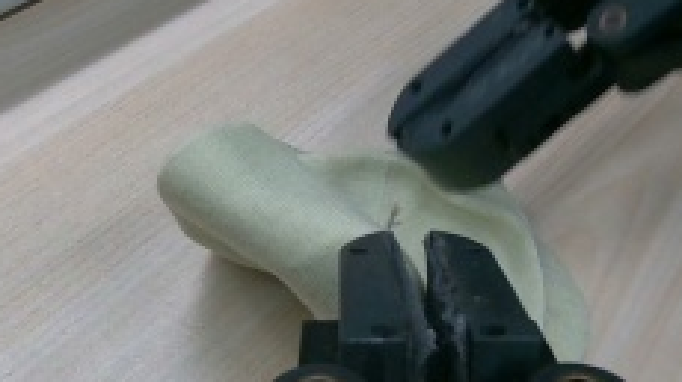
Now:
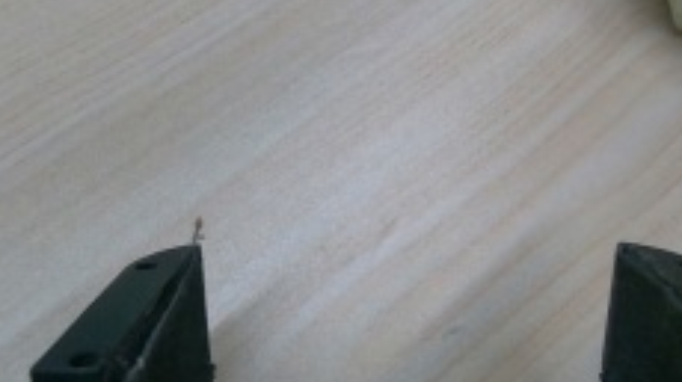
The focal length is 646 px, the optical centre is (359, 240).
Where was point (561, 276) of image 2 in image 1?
out of view
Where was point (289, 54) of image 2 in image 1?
out of view
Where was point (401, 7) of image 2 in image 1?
[165, 357]
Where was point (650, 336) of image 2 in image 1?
on the gripper
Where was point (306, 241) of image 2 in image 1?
out of view
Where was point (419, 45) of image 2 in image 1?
out of view
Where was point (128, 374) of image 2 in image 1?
on the gripper
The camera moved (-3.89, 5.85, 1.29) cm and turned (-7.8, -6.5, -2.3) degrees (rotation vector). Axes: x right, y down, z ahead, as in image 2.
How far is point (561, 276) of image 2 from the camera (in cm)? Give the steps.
In image 1: out of view, so can't triangulate
Estimated depth ≈ 12.5 cm
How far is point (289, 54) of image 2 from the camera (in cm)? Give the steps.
In image 1: out of view, so can't triangulate
Estimated depth ≈ 14.0 cm
